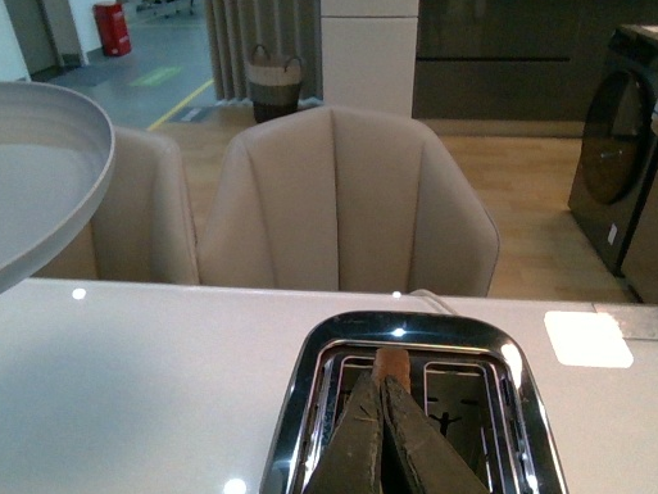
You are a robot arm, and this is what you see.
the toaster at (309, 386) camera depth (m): 0.309
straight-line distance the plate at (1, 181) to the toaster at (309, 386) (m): 0.225
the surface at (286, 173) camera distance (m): 0.860
